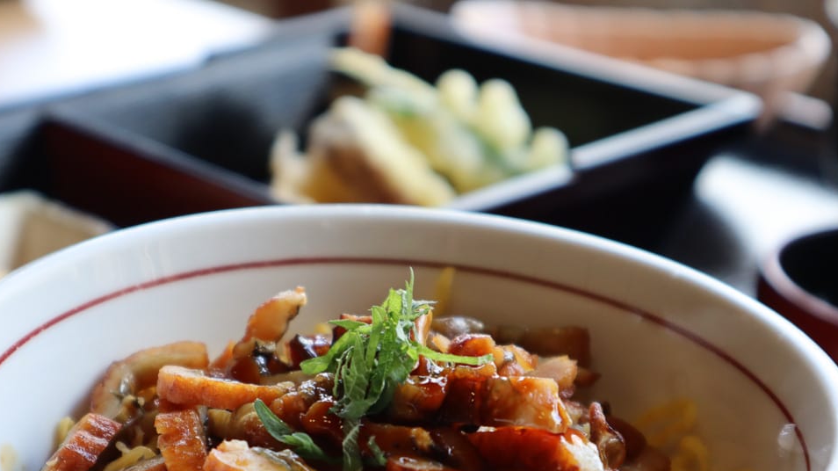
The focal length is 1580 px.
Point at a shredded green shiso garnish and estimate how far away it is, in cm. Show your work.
Location: (366, 375)
Opposite edges: (303, 458), (423, 301)
Size in the image = sqrt((423 - 303)^2 + (458 - 301)^2) = 198 px
Actual size: about 3.5 cm
Distance from the camera = focal length * actual size / size in the image = 1580 * 3.5 / 198 = 27.9 cm
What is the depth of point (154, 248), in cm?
31.7
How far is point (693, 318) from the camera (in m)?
0.31
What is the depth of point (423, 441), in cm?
27.3
